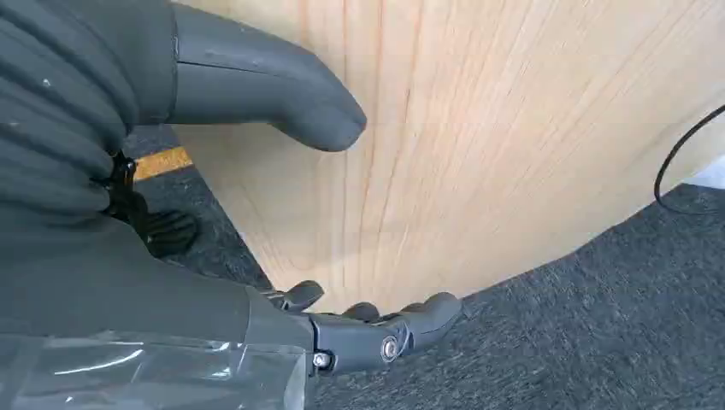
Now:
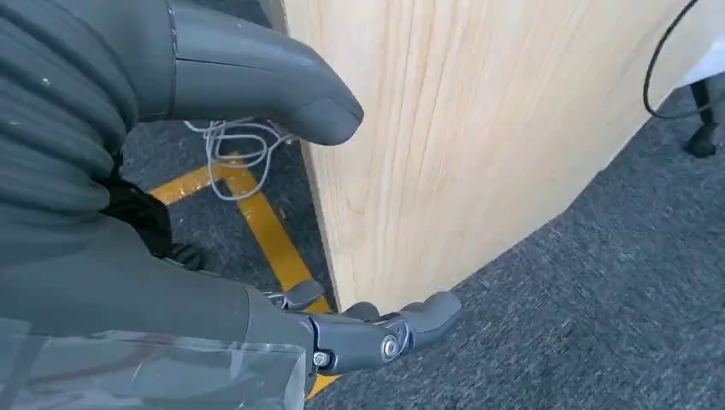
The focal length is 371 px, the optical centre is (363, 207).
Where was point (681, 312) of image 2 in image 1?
[663, 386]
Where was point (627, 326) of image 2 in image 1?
[601, 388]
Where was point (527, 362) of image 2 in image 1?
[488, 401]
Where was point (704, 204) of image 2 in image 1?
out of view
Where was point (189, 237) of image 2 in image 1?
[192, 206]
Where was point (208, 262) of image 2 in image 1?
[205, 234]
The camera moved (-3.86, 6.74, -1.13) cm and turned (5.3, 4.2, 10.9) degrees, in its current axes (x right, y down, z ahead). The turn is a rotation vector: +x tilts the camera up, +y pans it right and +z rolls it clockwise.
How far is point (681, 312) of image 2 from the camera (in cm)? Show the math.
In image 1: (663, 386)
Lens distortion: small
With the camera's turn undone = (663, 386) rotated by (-5.3, -4.2, -10.9) degrees = (662, 360)
Parallax in y = 360 - 312 = 48 px
Pixels from centre = 360 - 207 = 153 px
Depth = (focal length · move down - pixels from centre · move ahead) / parallax = (371 · 6.74 - 153 · (-1.13)) / 48 = (2500.54 - (-172.89)) / 48 = 2673.43 / 48 = 55.7 cm
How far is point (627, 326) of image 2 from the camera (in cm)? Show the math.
In image 1: (601, 388)
Lens distortion: small
With the camera's turn undone = (601, 388) rotated by (-5.3, -4.2, -10.9) degrees = (606, 376)
Parallax in y = 376 - 326 = 50 px
Pixels from centre = 376 - 207 = 169 px
Depth = (focal length · move down - pixels from centre · move ahead) / parallax = (371 · 6.74 - 169 · (-1.13)) / 50 = (2500.54 - (-190.97)) / 50 = 2691.51 / 50 = 53.8 cm
